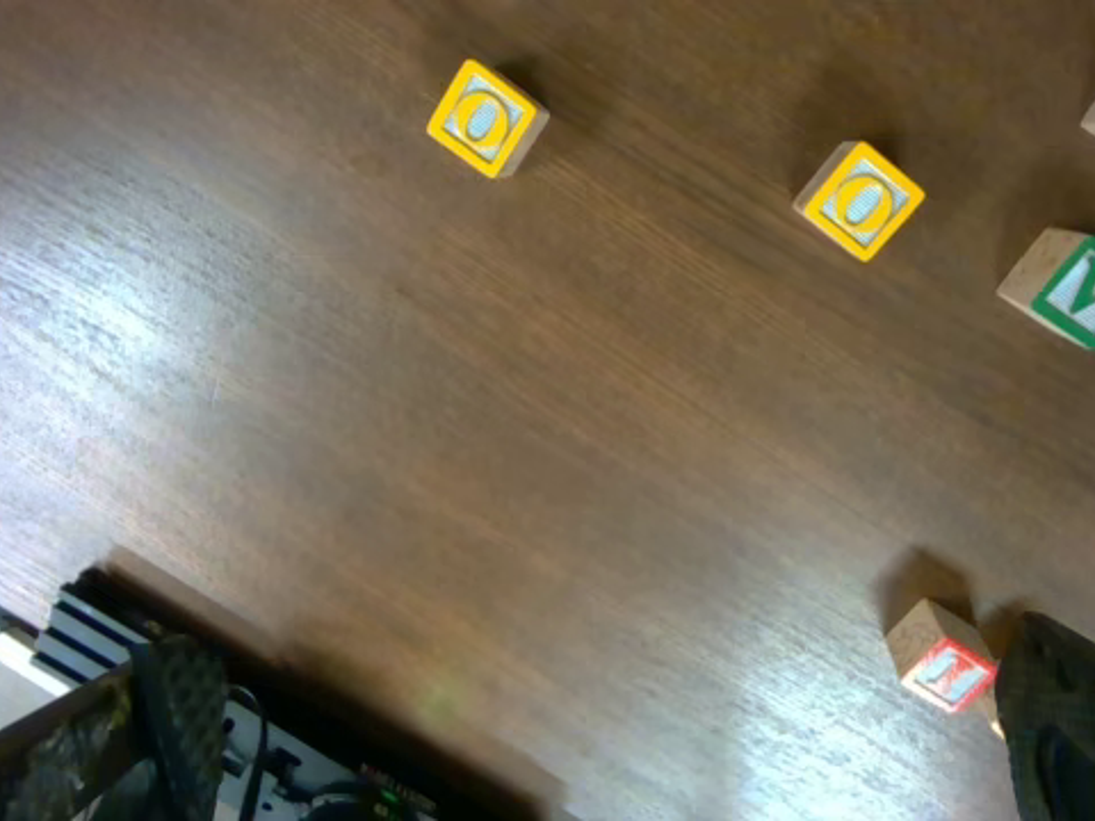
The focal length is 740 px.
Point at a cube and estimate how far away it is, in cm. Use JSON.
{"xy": [487, 122], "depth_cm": 26.3}
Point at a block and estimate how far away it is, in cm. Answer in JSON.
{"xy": [856, 201], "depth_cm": 25.5}
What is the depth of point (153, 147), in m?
0.32
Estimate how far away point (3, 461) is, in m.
0.38
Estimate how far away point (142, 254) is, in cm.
33.2
